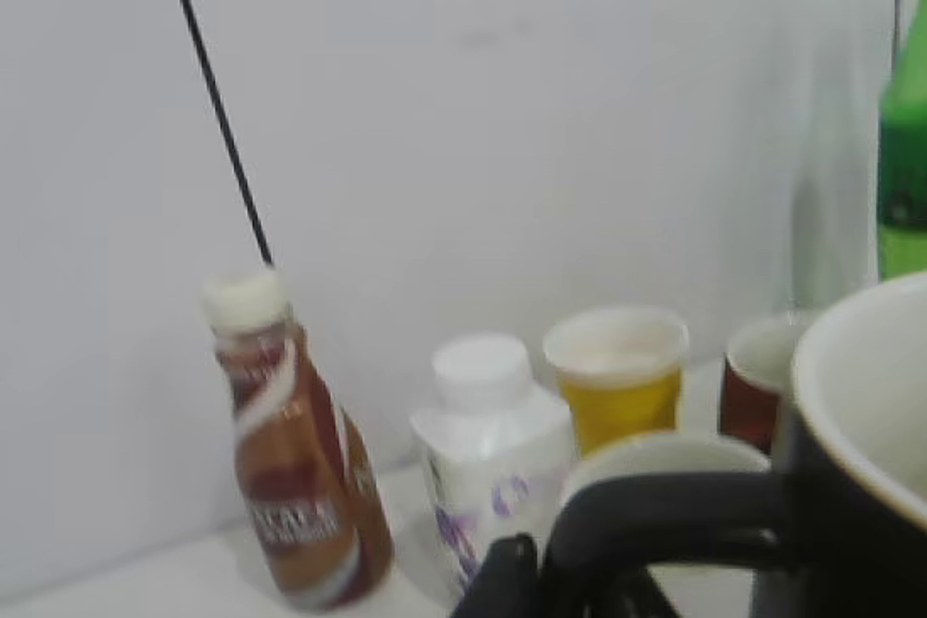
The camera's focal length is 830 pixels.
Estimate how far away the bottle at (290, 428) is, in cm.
37.7
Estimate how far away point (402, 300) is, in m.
0.46
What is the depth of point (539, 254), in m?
0.48
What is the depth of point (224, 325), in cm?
33.3
